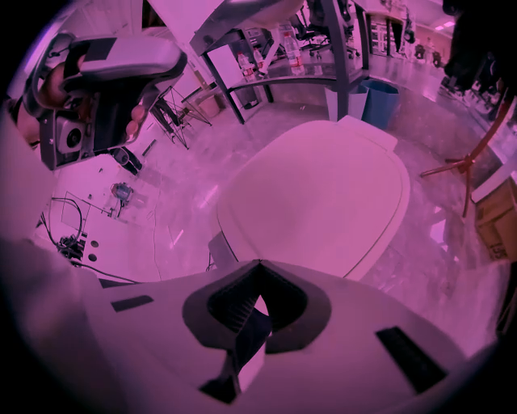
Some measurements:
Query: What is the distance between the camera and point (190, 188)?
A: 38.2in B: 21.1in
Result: A
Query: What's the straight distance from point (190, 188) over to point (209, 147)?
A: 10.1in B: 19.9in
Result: B
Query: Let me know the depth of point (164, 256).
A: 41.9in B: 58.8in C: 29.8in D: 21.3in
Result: C
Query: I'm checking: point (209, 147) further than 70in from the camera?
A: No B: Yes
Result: A
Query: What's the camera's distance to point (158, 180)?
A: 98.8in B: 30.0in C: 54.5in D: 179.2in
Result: C
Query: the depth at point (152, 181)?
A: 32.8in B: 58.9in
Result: B
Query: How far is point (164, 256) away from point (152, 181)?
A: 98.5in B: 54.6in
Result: B
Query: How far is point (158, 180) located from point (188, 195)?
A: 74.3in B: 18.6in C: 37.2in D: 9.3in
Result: C
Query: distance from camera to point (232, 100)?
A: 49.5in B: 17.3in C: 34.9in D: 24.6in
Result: C
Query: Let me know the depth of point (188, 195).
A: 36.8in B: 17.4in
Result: A
